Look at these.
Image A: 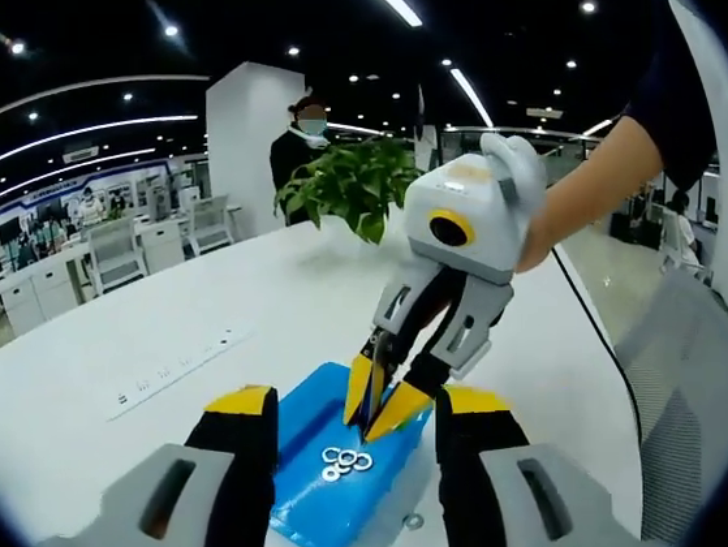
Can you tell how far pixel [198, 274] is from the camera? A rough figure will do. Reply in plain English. 72 centimeters.
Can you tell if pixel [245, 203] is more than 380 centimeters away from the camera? No.
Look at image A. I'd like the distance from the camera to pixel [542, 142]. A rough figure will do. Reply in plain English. Maybe 443 centimeters.
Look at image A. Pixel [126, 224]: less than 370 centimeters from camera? Yes.
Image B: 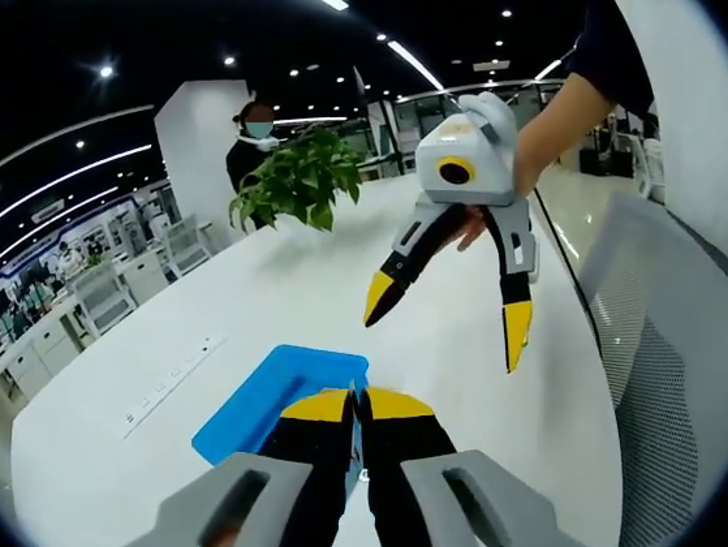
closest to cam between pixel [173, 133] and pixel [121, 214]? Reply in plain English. That's pixel [173, 133].
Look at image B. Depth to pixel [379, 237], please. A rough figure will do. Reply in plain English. Close to 74 centimeters.
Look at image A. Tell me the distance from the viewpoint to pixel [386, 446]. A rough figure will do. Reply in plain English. Its depth is about 23 centimeters.
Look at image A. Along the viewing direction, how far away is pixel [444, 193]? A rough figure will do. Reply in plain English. That's 13 centimeters.
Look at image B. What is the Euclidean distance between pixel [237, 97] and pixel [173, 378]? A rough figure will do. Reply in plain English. It comes to 381 centimeters.
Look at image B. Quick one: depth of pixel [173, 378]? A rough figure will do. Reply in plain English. Roughly 36 centimeters from the viewpoint.
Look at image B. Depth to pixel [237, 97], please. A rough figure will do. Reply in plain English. Roughly 285 centimeters.
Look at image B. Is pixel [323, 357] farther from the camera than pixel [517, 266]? Yes.
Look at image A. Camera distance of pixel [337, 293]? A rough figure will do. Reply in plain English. The camera is 56 centimeters from pixel [337, 293].
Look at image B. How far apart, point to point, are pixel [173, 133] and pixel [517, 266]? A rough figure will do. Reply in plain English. About 389 centimeters, straight-line.
